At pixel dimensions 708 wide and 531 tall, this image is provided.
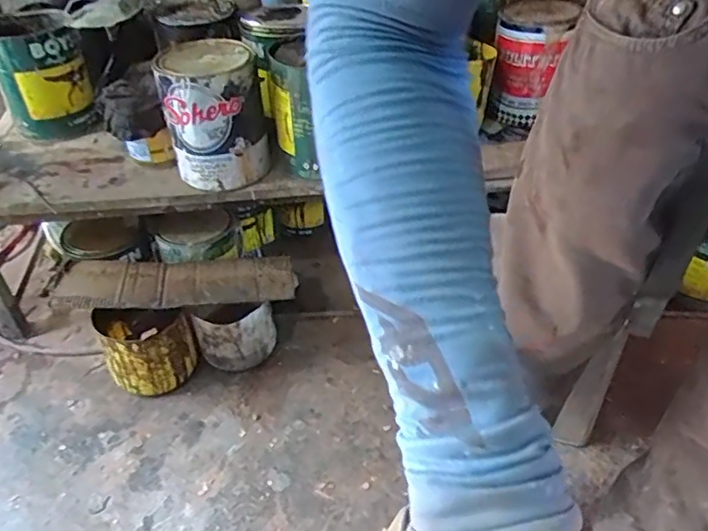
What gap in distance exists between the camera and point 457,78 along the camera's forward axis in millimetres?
285

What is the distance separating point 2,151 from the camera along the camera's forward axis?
1130mm

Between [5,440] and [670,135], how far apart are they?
3.695 ft

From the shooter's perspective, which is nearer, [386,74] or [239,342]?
[386,74]

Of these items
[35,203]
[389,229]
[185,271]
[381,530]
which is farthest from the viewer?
[185,271]

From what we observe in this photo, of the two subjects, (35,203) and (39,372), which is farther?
(39,372)

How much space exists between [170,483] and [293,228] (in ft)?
2.186

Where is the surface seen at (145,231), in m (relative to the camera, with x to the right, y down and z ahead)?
(-0.426, -0.070, 1.176)

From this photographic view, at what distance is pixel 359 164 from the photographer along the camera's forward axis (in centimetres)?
25.9

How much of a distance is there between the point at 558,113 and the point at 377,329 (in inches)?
11.92

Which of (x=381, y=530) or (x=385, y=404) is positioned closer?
(x=381, y=530)

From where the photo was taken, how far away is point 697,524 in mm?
613

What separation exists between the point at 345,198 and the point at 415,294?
0.057m

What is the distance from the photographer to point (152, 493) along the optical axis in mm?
945

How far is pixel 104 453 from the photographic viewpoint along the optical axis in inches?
39.60

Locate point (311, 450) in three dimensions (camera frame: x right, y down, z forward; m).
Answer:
(-0.074, 0.323, 0.999)

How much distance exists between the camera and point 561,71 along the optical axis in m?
0.480

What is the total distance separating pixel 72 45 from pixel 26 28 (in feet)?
0.270

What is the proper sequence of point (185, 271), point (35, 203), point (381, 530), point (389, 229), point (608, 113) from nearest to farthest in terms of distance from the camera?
point (389, 229), point (608, 113), point (381, 530), point (35, 203), point (185, 271)

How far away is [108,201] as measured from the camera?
3.350 ft

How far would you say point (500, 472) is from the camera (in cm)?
22.3

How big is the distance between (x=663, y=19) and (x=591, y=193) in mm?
129

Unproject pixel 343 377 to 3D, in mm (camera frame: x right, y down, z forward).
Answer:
(-20, 223, 1139)
